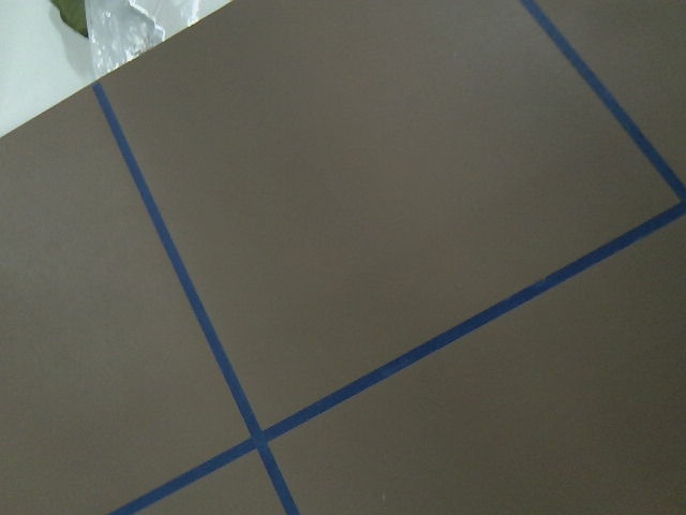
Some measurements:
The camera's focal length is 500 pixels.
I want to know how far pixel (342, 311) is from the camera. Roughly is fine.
43 cm.
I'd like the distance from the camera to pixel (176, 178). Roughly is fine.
48 cm.
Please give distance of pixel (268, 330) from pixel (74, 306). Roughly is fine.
19 cm.
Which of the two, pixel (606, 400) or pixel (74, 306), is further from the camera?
Pixel (74, 306).
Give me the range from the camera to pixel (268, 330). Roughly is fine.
43 cm.
